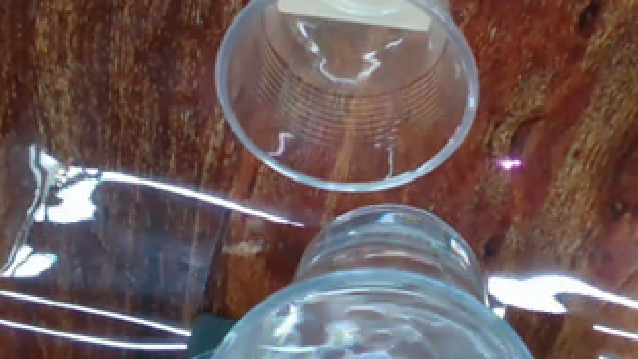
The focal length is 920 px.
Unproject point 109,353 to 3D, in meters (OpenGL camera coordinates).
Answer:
(-0.131, -0.109, -0.597)

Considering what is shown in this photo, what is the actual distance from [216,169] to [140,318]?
133 millimetres

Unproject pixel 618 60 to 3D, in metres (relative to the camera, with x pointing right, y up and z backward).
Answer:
(0.139, 0.055, -0.421)

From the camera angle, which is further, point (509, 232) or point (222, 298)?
point (222, 298)

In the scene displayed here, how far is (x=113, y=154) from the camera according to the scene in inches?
19.35

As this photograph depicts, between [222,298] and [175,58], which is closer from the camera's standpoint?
[175,58]

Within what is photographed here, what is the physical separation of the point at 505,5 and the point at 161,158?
197 millimetres

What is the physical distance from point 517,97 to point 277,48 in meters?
0.167

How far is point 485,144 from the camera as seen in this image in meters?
0.461

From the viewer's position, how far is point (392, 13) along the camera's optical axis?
0.348m

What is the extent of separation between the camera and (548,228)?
19.35 inches

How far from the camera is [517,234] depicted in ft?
1.631

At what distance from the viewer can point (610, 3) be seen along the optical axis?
0.403m

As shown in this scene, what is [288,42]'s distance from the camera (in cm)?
32.6

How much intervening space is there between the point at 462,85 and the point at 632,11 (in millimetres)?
177

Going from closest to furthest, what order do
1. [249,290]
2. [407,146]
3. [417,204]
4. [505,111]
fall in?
[407,146], [505,111], [417,204], [249,290]

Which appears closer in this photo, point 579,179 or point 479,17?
point 479,17

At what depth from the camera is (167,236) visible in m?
0.526

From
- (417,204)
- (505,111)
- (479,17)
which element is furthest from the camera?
(417,204)

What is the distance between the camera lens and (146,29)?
17.31 inches

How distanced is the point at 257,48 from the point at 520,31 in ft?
0.552

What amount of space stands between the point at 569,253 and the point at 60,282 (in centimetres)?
29.4

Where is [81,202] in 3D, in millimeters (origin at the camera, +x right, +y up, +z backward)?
(-129, -12, -516)
